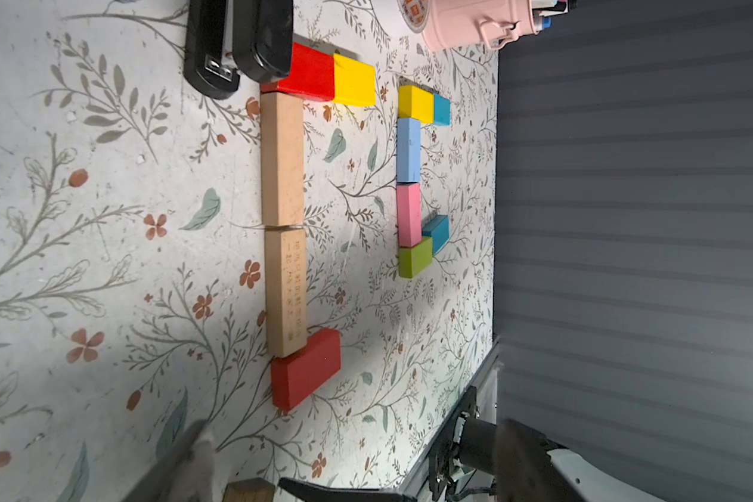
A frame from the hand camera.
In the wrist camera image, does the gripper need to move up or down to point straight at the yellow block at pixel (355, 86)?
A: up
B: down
A
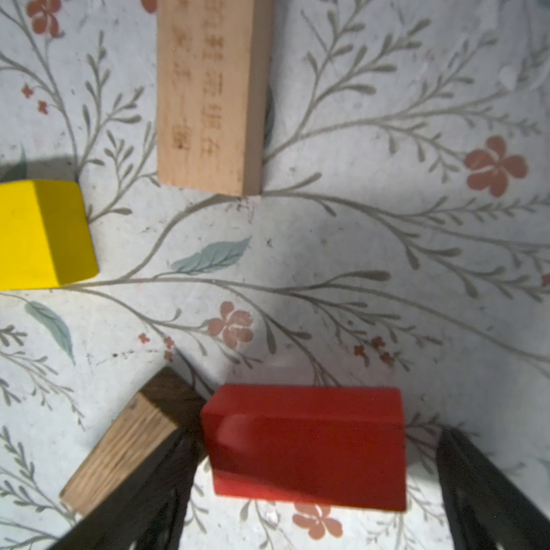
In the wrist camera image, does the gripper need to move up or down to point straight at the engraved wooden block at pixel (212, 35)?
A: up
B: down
A
